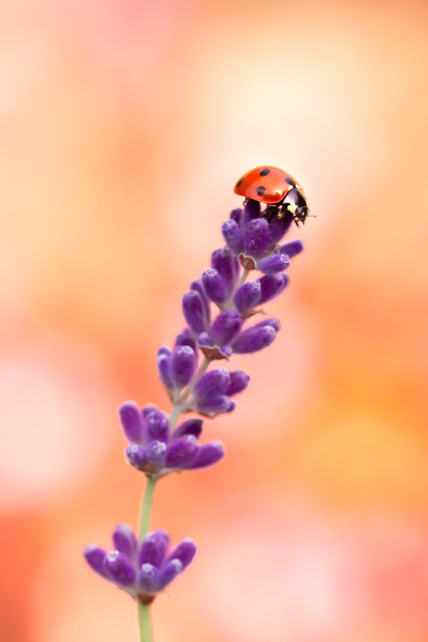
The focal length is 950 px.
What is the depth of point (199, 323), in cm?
10.2
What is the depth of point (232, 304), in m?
0.102
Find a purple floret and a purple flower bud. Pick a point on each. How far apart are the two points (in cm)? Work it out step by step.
Purple floret: at (140, 562), depth ≈ 9.4 cm
Purple flower bud: at (225, 267), depth ≈ 10.2 cm
Difference in the image plane ≈ 3.1 cm
Depth difference = 10.2 − 9.4 = 0.8 cm
Distance = √(difference in the image plane² + depth difference²) = √(3.1² + 0.8²) = 3.2 cm
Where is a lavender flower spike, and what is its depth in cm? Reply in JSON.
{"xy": [203, 379], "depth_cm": 9.8}
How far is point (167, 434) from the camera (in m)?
0.097
